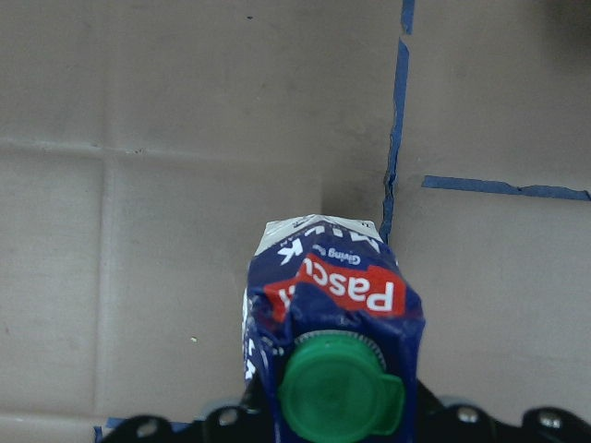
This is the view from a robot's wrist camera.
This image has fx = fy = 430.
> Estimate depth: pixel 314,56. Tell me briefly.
The camera sees pixel 314,56 at a depth of 34.8 centimetres.
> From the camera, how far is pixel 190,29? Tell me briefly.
From the lens, pixel 190,29 is about 34.3 centimetres away.
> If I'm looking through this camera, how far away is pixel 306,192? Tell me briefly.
Seen from the camera, pixel 306,192 lies at a depth of 36.1 centimetres.
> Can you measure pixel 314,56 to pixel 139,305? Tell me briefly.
The vector from pixel 314,56 to pixel 139,305 has a length of 25.5 centimetres.
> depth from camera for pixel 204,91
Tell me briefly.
Along the camera's viewing axis, pixel 204,91 is 34.9 centimetres out.
